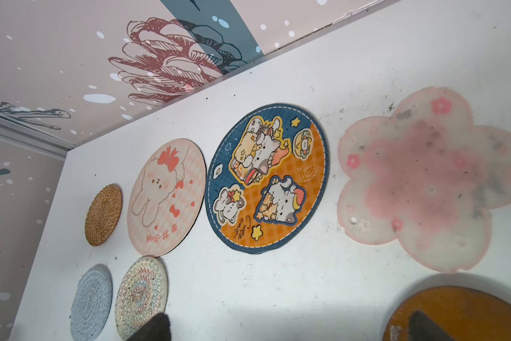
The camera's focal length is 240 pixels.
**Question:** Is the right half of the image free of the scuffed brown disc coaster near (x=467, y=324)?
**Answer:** No.

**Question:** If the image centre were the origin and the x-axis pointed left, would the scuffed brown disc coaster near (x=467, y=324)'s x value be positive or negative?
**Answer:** Negative.

